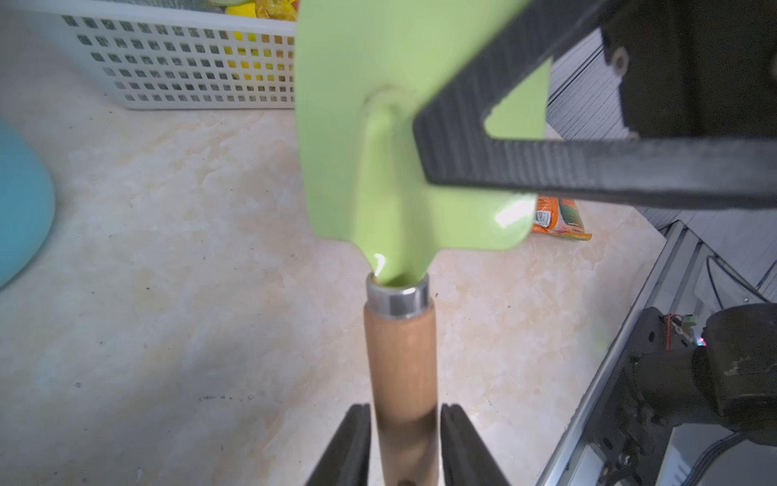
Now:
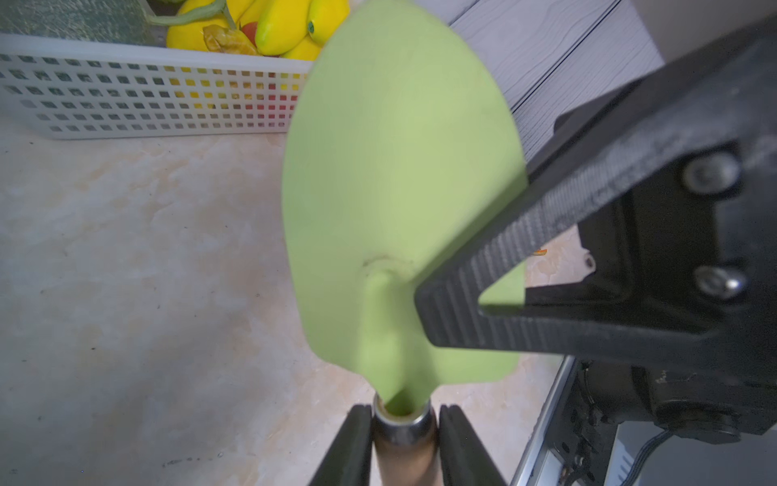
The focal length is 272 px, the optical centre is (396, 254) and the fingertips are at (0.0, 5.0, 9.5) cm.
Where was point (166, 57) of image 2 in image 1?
[221, 22]
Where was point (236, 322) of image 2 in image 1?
[271, 278]
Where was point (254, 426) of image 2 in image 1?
[282, 375]
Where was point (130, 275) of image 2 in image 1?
[182, 228]
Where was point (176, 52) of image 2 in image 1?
[230, 17]
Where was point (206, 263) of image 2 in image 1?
[247, 223]
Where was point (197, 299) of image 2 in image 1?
[238, 254]
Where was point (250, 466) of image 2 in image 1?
[276, 412]
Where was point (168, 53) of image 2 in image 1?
[223, 18]
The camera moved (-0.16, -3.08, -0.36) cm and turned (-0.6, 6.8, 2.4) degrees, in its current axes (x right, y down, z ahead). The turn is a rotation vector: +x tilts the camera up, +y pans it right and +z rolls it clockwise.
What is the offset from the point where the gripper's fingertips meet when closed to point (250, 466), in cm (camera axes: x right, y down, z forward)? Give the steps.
Same point in image 1: (276, 412)
Lens distortion: small
Without the rotation = (276, 412) rotated by (0.6, -6.8, -2.4) degrees = (243, 424)
Parallax in y = 424 - 466 = -42 px
Pixels from centre = 424 - 254 = 170 px
Depth = (focal length * move down - pixels from centre * move ahead) / parallax = (272 * (-3.08) - 170 * (-0.36)) / (-42) = (-837.76 - (-61.2)) / (-42) = -776.56 / (-42) = 18.5 cm
Right of the camera: about -10.0 cm
Down from the camera: about 13.5 cm
From the fingertips = (right, down, depth) - fingertips = (-10.0, 13.5, 18.5) - (0.0, 5.0, 9.5) = (-10.0, 8.5, 9.0) cm
Is that point where the fingertips would close? no
